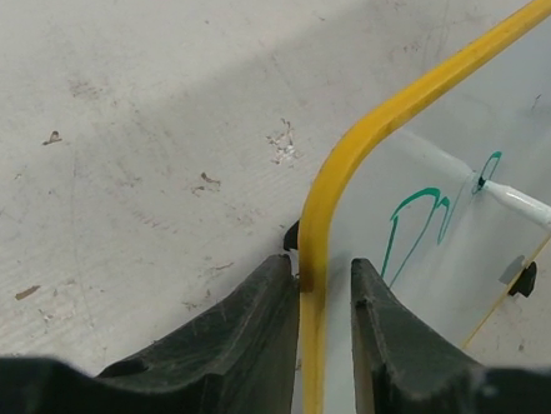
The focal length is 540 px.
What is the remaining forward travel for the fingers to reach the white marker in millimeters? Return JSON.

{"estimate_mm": 55}

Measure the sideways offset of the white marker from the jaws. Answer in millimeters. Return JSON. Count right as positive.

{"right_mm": 87}

